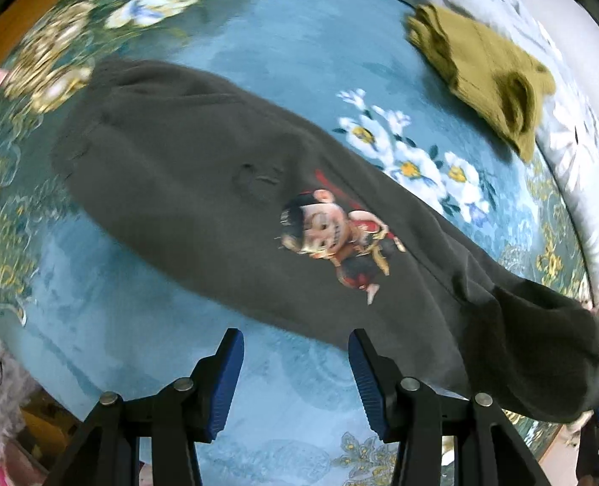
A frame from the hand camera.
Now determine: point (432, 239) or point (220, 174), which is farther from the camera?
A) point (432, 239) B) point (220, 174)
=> A
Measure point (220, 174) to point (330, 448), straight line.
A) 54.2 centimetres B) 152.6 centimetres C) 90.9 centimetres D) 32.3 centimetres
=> D
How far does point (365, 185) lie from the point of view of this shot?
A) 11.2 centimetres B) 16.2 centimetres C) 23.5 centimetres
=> C
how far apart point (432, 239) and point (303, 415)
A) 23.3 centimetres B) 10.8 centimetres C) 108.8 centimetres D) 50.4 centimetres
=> A
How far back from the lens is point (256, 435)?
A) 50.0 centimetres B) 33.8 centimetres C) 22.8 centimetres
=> C
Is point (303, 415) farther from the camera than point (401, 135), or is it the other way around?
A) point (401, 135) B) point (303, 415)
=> A
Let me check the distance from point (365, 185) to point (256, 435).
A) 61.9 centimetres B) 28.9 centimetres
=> B
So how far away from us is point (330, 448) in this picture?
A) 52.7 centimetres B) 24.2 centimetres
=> B
